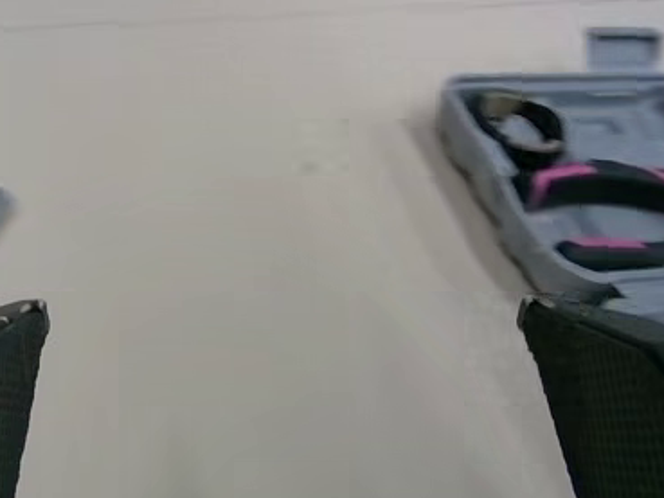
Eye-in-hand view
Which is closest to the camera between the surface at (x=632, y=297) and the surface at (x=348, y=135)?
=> the surface at (x=632, y=297)
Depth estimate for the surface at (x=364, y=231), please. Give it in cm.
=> 27.2 centimetres
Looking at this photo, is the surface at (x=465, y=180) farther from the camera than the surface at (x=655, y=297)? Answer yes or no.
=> yes
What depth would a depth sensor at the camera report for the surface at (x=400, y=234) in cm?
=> 27.5 centimetres
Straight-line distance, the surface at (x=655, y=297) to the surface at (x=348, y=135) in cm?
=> 13.4 centimetres
